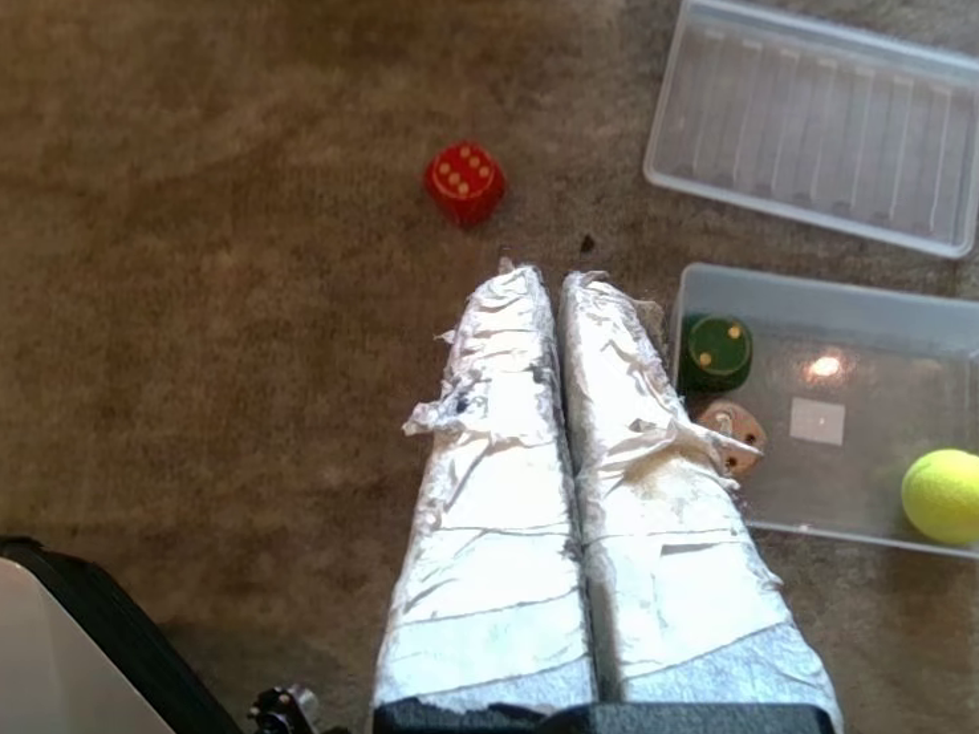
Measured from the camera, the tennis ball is 0.59 metres away.
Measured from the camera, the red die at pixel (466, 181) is 0.66 metres away.
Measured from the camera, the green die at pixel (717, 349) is 0.62 metres away.
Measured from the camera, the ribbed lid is 0.72 metres away.
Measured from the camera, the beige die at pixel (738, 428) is 0.61 metres away.
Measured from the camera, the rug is 0.70 metres away.
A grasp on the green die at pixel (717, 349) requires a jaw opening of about 0.05 metres.
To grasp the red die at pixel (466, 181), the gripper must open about 0.06 metres.
